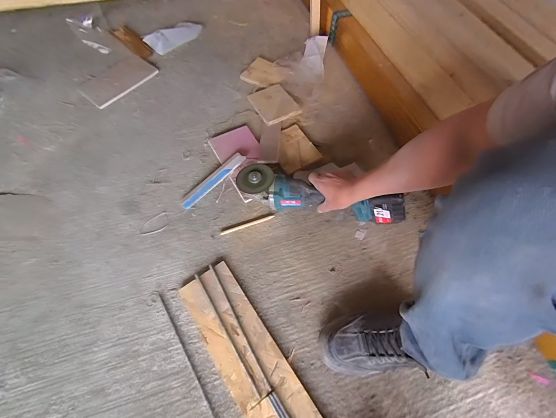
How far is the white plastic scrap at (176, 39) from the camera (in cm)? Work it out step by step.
Edges: (151, 48), (199, 23)
Physical size ~ 19.1 cm
Size in pixels = sqrt((199 - 151)**2 + (48 - 23)**2) = 54 px
Focal length ~ 270 px
Depth = focal length * physical size / size in pixels = 270 * 19.1 / 54 = 95.5 cm
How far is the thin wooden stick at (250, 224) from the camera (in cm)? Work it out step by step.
Edges: (219, 234), (274, 215)
Physical size ~ 13.5 cm
Size in pixels = sqrt((274 - 219)**2 + (234 - 215)**2) = 58 px
Depth = focal length * physical size / size in pixels = 270 * 13.5 / 58 = 62.8 cm
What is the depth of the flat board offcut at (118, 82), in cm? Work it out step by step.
Edges: (87, 99), (147, 62)
Physical size ~ 22.4 cm
Size in pixels = sqrt((147 - 87)**2 + (99 - 62)**2) = 70 px
Depth = focal length * physical size / size in pixels = 270 * 22.4 / 70 = 86.4 cm
